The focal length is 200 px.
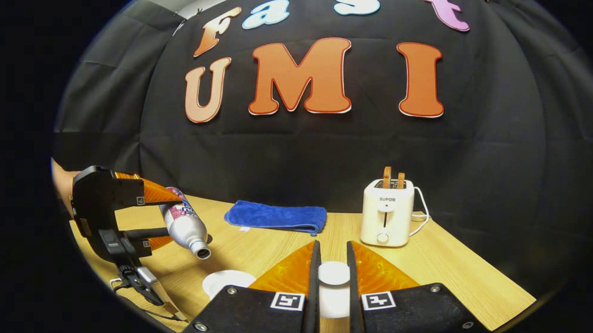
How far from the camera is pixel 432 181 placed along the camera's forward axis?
0.504 meters

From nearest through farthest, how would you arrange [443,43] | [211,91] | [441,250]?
[441,250] → [443,43] → [211,91]

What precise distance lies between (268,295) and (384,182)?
453 millimetres

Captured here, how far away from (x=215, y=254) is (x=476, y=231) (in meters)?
0.857

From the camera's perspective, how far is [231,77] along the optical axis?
25.08 inches

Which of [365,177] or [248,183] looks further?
[248,183]

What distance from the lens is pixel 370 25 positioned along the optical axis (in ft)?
1.454

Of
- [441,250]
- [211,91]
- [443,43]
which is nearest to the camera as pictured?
[441,250]

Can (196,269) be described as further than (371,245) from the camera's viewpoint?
No

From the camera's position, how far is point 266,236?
1.664 ft

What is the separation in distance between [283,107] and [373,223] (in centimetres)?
48.3

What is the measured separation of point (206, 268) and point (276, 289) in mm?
347

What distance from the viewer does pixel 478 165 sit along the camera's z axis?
0.408 meters

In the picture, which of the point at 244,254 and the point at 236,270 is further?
the point at 244,254

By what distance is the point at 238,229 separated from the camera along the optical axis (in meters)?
0.542

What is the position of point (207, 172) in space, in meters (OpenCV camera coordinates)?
(-0.391, 0.033, 0.762)

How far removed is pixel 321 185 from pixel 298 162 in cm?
11.7

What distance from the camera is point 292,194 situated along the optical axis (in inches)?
26.67

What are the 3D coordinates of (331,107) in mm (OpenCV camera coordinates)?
(105, -209, 560)

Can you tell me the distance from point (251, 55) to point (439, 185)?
870mm

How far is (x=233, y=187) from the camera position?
0.743 metres

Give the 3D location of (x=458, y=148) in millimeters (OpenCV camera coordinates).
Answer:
(510, -60, 439)

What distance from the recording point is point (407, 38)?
1.346 ft
